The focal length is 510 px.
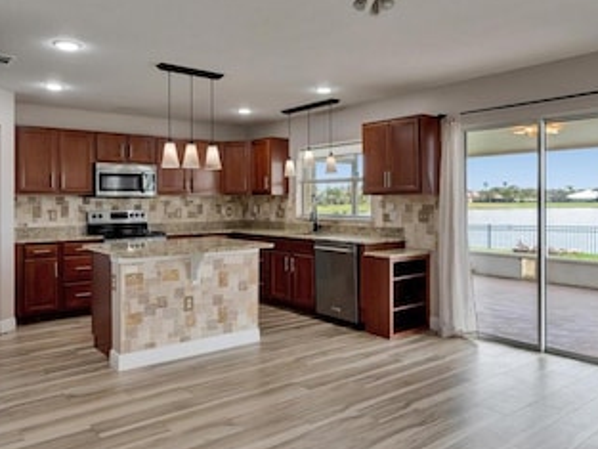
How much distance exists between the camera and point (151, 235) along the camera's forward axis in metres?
6.86

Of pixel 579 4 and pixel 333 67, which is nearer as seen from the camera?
pixel 579 4

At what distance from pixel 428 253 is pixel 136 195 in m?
3.75

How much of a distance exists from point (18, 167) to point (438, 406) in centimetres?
504

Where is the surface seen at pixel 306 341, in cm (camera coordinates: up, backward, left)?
(-113, -502, -7)

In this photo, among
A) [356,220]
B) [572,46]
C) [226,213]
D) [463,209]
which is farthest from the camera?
[226,213]

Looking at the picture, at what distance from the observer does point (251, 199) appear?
808 cm

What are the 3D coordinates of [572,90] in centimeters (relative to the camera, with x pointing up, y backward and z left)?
(112, -433, -228)

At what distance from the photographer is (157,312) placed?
430 centimetres

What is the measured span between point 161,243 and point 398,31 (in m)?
2.80

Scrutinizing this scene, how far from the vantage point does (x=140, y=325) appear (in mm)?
4204

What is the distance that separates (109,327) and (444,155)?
3.56 metres

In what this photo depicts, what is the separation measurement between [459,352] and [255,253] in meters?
2.07

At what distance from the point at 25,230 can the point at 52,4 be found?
148 inches

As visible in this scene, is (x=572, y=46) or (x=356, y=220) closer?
(x=572, y=46)

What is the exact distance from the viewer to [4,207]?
5.26 metres

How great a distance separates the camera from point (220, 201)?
7.96 metres

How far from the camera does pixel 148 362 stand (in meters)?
4.23

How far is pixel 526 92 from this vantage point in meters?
4.63

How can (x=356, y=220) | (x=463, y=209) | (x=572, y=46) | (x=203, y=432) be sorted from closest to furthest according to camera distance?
(x=203, y=432)
(x=572, y=46)
(x=463, y=209)
(x=356, y=220)

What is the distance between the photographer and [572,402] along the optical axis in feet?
11.6

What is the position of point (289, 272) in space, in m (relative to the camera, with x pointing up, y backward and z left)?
(-0.59, -6.41, 0.13)
